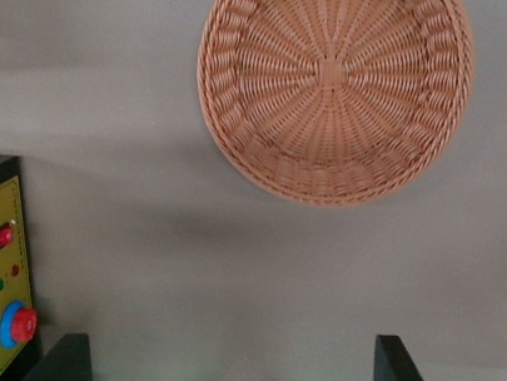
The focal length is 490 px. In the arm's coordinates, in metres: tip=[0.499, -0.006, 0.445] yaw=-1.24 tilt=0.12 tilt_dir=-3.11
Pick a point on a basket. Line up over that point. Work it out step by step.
Basket: at (334, 67)
Going straight down, the gripper lands at: (273, 128)
Gap right in the image ≈ 0.071 m
Gap up in the image ≈ 0.071 m
Image right, in the arm's axes = (cos(yaw), sin(yaw)) = (cos(-1.24), sin(-1.24)) = (0.325, -0.946)
Image up, in the arm's axes = (-sin(yaw), cos(yaw)) = (0.946, 0.325)
Move = gap right * image right + gap up * image up = 0.071 * (0.325, -0.946) + 0.071 * (0.946, 0.325) = (0.090, -0.044) m
Goal = tip + move = (0.499, -0.006) + (0.090, -0.044) = (0.589, -0.050) m
Length of the move = sqrt(0.090^2 + (-0.044)^2) = 0.100 m
Already lined up (within 0.02 m)? 0.100 >= 0.02, so no
